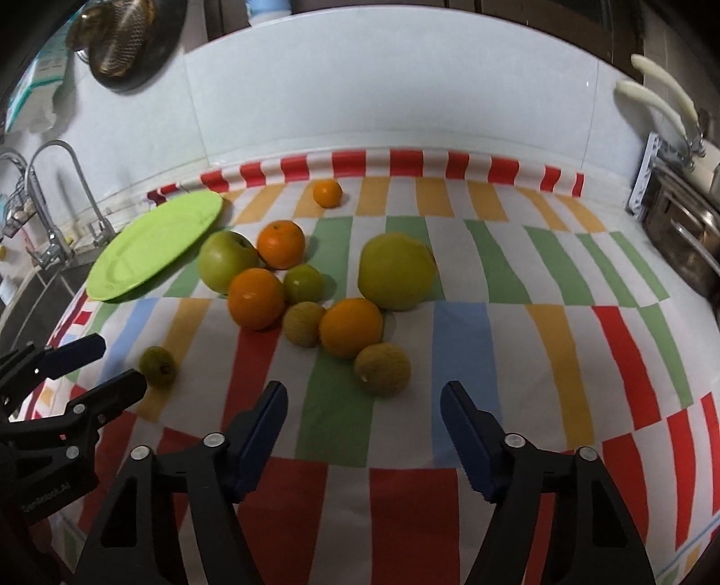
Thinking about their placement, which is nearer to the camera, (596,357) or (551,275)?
(596,357)

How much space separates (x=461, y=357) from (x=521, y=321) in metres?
0.057

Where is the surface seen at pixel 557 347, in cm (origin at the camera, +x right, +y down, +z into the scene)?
(13.2, 2.5, 15.5)

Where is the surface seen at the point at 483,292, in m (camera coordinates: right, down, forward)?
(0.088, -0.013, 0.191)

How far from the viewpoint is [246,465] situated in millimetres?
67

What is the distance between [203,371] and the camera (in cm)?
15.9

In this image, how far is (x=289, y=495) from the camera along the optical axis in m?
0.110

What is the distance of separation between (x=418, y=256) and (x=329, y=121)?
0.898 ft

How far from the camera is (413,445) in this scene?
12.5 cm

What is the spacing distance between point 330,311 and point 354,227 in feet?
0.422

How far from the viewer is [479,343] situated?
16.3cm

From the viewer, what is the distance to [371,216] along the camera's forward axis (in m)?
0.269

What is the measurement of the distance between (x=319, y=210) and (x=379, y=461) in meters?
0.250

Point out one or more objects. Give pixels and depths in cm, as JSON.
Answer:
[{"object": "striped cloth", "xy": [531, 342], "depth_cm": 15.9}, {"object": "flat round green plate", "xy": [153, 251], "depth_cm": 26.4}]

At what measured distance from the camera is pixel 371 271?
163 millimetres

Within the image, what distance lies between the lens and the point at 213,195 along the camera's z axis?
1.019 ft

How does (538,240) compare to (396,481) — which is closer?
(396,481)

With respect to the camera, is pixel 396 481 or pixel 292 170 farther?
pixel 292 170
